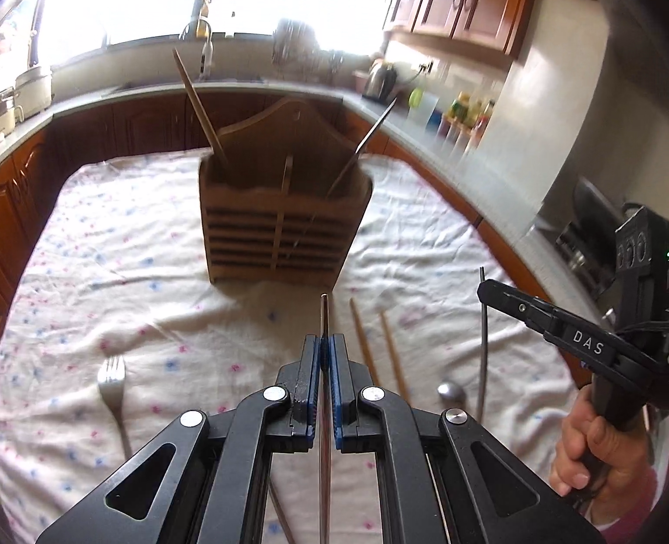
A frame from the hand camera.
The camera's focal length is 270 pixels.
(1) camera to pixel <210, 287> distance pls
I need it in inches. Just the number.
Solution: 10.4
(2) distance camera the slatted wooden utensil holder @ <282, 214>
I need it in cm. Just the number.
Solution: 22.6
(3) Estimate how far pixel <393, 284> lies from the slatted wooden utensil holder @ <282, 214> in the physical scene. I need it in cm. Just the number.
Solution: 17.9
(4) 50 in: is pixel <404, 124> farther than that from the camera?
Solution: No.
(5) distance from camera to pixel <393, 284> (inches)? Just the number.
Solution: 13.5
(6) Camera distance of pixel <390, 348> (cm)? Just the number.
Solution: 27.2
